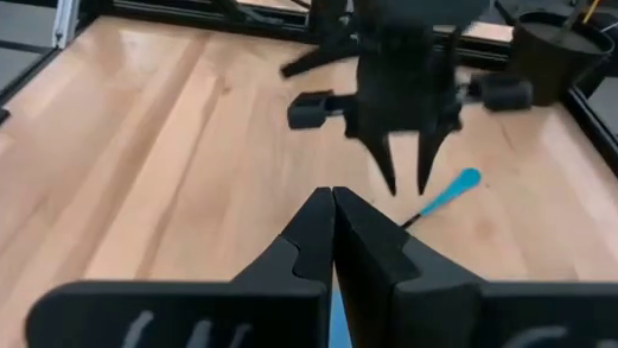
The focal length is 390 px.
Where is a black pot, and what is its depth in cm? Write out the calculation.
Pixel: (553, 63)
Endpoints: (524, 14), (578, 78)
Span in pixels = sqrt((578 - 524)**2 + (78 - 14)**2) = 84 px
True span ~ 11.0 cm
Distance = focal length * true span / span in pixels = 390 * 11.0 / 84 = 51.1 cm
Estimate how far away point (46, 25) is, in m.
0.557
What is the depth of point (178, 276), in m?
0.297
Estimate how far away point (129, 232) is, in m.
0.320
